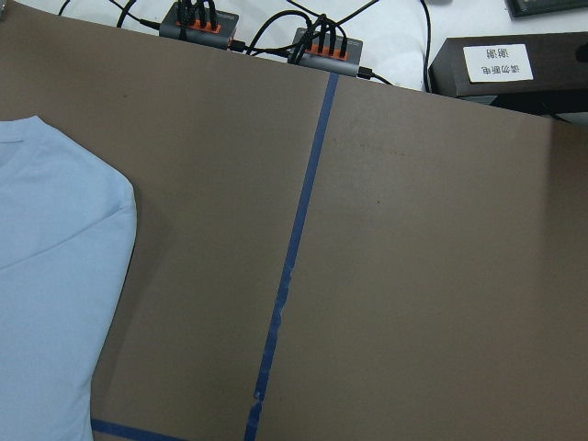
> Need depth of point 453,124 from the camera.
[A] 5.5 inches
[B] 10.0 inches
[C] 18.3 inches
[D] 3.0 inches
C
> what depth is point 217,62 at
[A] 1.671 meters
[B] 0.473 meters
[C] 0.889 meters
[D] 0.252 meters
B
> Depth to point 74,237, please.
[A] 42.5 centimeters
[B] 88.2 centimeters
A
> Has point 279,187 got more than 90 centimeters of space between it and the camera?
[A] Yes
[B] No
B
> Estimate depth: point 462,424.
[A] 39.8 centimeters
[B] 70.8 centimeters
A
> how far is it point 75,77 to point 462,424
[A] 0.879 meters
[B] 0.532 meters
B
